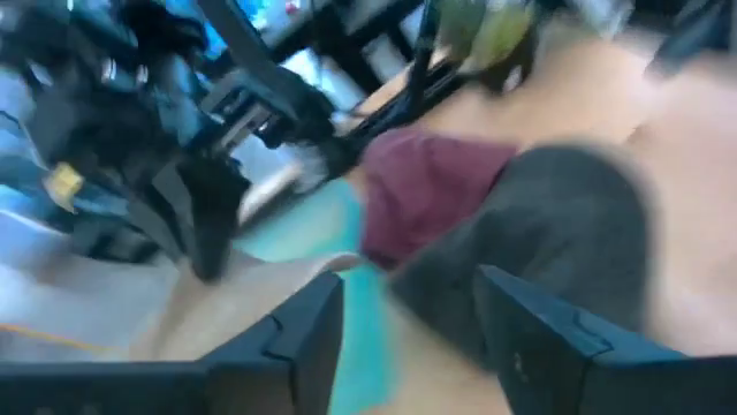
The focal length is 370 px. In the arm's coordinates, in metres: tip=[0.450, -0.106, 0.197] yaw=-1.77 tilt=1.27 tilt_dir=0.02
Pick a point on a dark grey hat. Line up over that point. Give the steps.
Dark grey hat: at (541, 243)
Spot straight below the gripper: below the picture
Gap right in the picture ≈ 0.030 m
Gap up in the picture ≈ 0.107 m
Picture right, in the arm's axes = (cos(yaw), sin(yaw)) = (cos(-1.77), sin(-1.77)) = (-0.198, -0.980)
Picture up, in the arm's axes = (-sin(yaw), cos(yaw)) = (0.980, -0.198)
Move = gap right · picture right + gap up · picture up = 0.030 · (-0.198, -0.980) + 0.107 · (0.980, -0.198) = (0.099, -0.051) m
New position = tip + move = (0.450, -0.106) + (0.099, -0.051) = (0.549, -0.157) m
Distance to move = √(0.099² + (-0.051)²) = 0.111 m
Lined up to begin with (within 0.02 m)? 0.111 ≥ 0.02, so no
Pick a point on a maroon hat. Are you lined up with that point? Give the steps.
Maroon hat: at (426, 190)
Spot straight below the gripper: below the picture
Gap right in the picture ≈ -0.049 m
Gap up in the picture ≈ 0.231 m
Picture right, in the arm's axes = (cos(yaw), sin(yaw)) = (cos(-1.77), sin(-1.77)) = (-0.198, -0.980)
Picture up, in the arm's axes = (-sin(yaw), cos(yaw)) = (0.980, -0.198)
Move = gap right · picture right + gap up · picture up = -0.049 · (-0.198, -0.980) + 0.231 · (0.980, -0.198) = (0.236, 0.002) m
New position = tip + move = (0.450, -0.106) + (0.236, 0.002) = (0.686, -0.104) m
Distance to move = √(0.236² + 0.002²) = 0.236 m
Lined up (within 0.02 m)? 0.236 ≥ 0.02, so no
